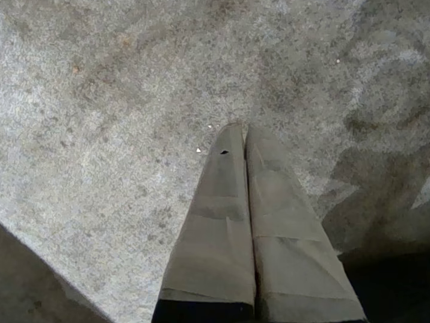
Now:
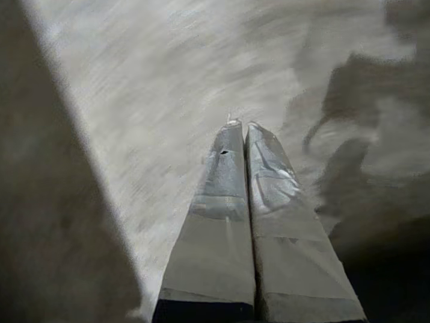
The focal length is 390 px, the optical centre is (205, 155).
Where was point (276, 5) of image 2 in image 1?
out of view
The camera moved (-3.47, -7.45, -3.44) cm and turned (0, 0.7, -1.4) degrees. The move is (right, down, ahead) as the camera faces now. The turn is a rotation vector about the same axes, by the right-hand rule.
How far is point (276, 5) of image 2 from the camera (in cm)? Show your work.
In image 1: out of view, so can't triangulate
Depth by eye: about 38.9 cm
